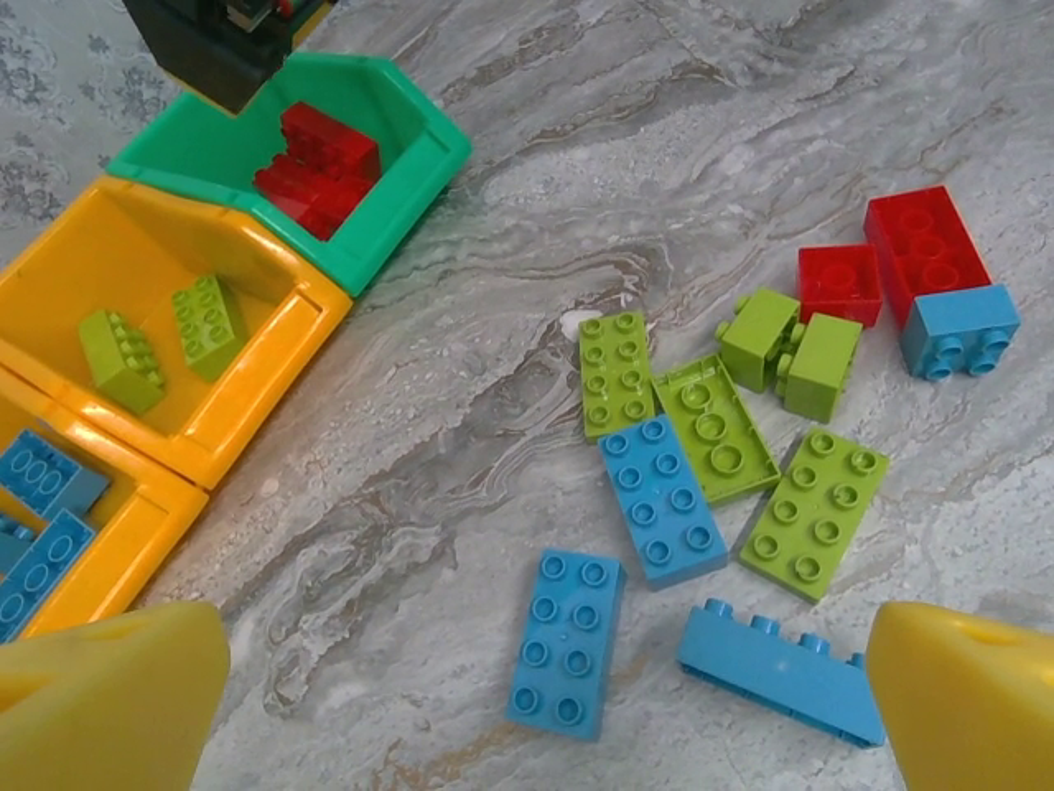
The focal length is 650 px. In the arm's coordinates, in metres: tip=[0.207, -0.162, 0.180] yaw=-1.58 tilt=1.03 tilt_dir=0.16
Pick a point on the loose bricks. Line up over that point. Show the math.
Loose bricks: at (708, 437)
Going straight down, the gripper lands at: (672, 733)
Offset right in the picture ≈ 0.028 m
Offset up in the picture ≈ 0.109 m
Picture right, in the arm's axes = (cos(yaw), sin(yaw)) = (cos(-1.58), sin(-1.58)) = (-0.009, -1.000)
Picture up, in the arm's axes = (-sin(yaw), cos(yaw)) = (1.000, -0.009)
Move = offset right * picture right + offset up * picture up = 0.028 * (-0.009, -1.000) + 0.109 * (1.000, -0.009) = (0.109, -0.029) m
New position = tip + move = (0.207, -0.162) + (0.109, -0.029) = (0.316, -0.191) m
Length of the move = sqrt(0.109^2 + (-0.029)^2) = 0.113 m
Lined up before the move (within 0.02 m)? 0.113 >= 0.02, so no
